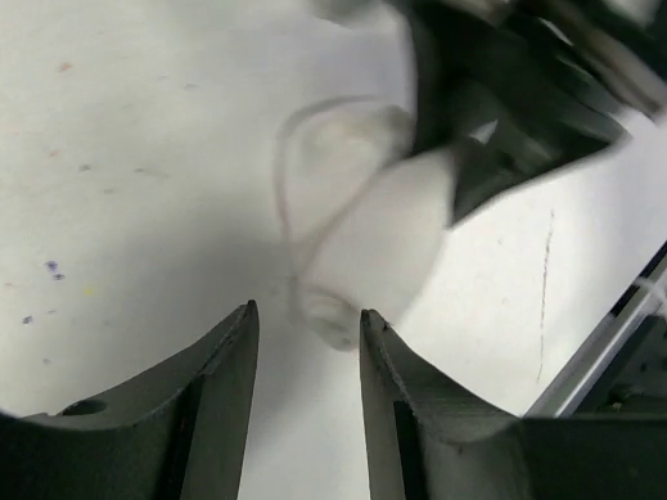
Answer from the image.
closer to camera (the spot at pixel (260,397) vs the spot at pixel (586,354)) ... The spot at pixel (260,397).
line length the spot at pixel (44,386) to the spot at pixel (321,423) ... 10.2 cm.
the spot at pixel (321,423) z distance from camera ... 20.0 cm.
point-to-point distance the spot at pixel (260,397)–the spot at pixel (185,190) ... 8.0 cm.
closest between the spot at pixel (44,386) and the spot at pixel (279,261) ... The spot at pixel (44,386).
lens-to-spot at pixel (185,190) distance ... 17.6 cm.
sensor-to-spot at pixel (216,392) distance ... 9.5 cm.
